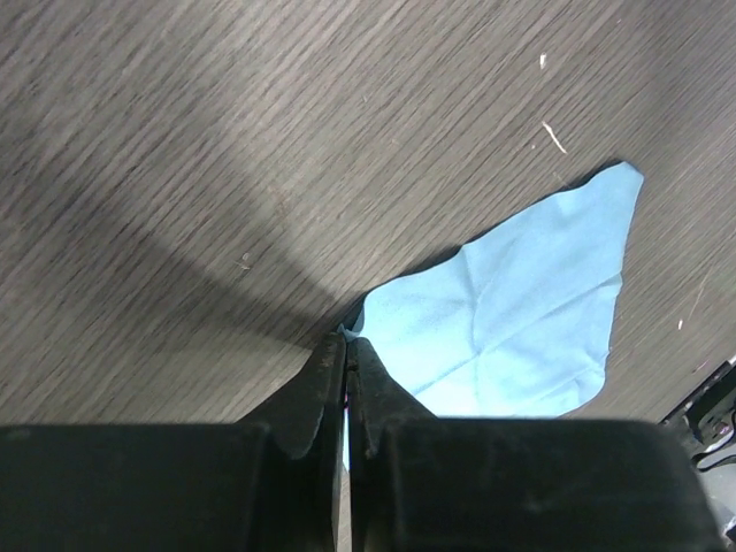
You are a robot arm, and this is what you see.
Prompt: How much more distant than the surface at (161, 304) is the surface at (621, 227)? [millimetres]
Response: 74

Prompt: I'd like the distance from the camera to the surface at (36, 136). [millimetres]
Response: 87

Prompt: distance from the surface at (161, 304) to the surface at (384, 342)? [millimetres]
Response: 71

